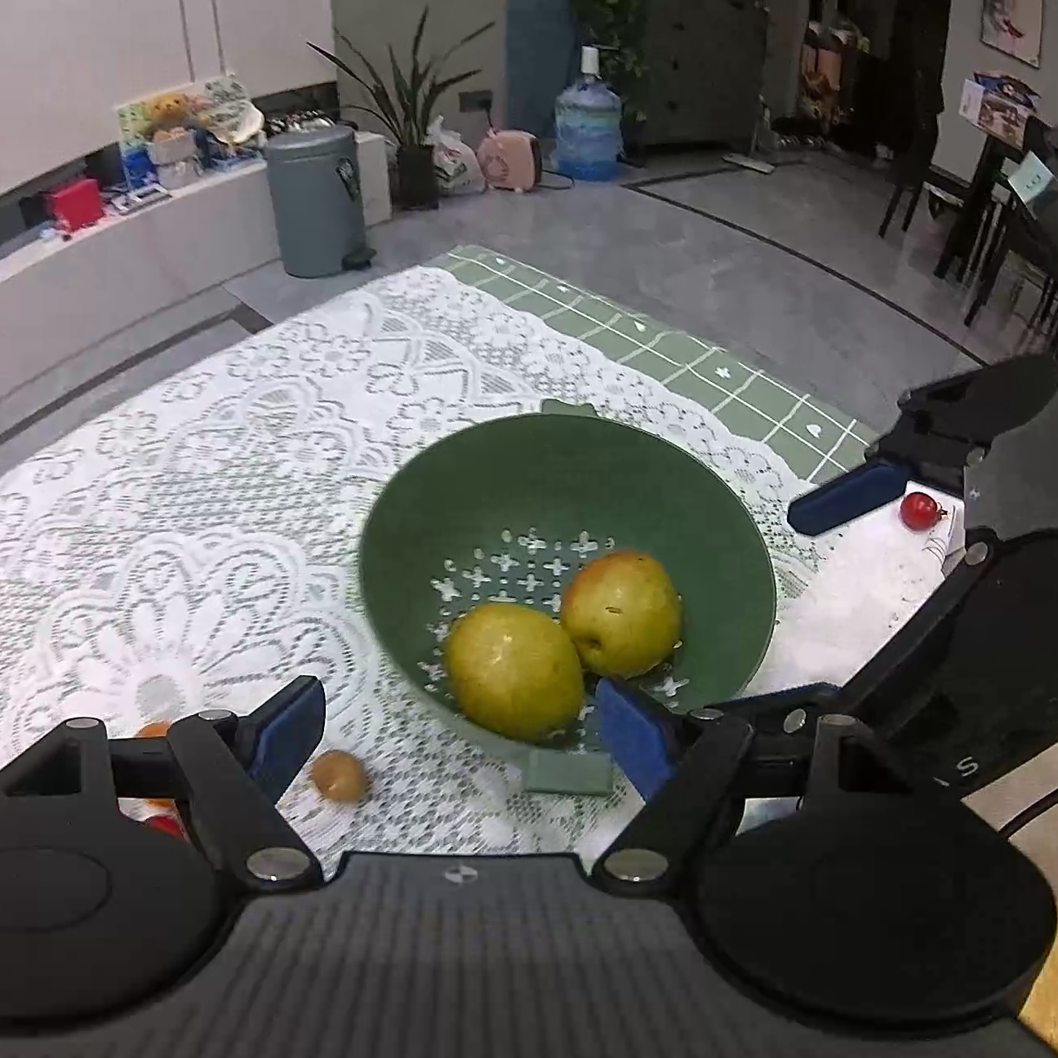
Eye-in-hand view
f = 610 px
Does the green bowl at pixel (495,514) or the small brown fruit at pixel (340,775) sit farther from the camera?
the green bowl
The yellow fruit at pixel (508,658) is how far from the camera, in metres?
0.263 m.
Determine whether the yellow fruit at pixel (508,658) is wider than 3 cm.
Yes
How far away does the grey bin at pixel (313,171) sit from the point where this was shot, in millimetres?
Estimated at 1318 mm.
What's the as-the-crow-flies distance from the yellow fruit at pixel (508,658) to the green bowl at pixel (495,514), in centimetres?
Best guess: 12.3 cm.
